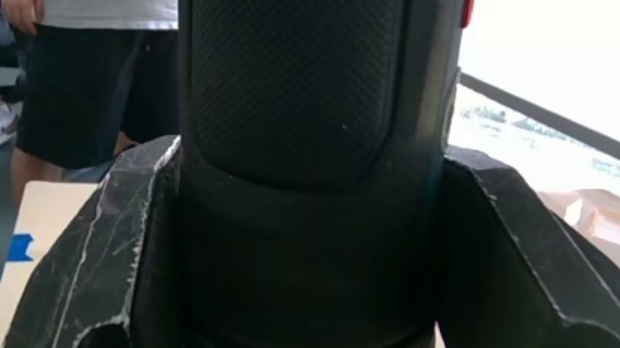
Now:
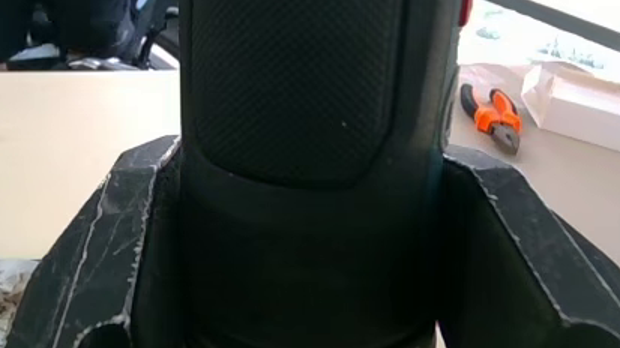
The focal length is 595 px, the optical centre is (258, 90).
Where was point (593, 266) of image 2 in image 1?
on the gripper
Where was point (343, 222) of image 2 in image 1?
on the gripper
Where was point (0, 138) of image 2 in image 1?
hidden
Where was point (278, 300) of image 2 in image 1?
on the gripper
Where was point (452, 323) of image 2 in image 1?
on the gripper
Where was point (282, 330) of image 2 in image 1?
on the gripper
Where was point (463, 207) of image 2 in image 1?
on the gripper
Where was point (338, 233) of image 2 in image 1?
on the gripper
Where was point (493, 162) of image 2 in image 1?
on the gripper
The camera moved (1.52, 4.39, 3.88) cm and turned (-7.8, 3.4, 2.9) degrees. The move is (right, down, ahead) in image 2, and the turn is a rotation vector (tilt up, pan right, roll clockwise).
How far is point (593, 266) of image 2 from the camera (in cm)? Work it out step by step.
Same point in image 1: it moves with the camera, so can't triangulate
Estimated depth ≈ 6.1 cm
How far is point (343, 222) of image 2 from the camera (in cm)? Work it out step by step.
Same point in image 1: it moves with the camera, so can't triangulate
Estimated depth ≈ 6.9 cm
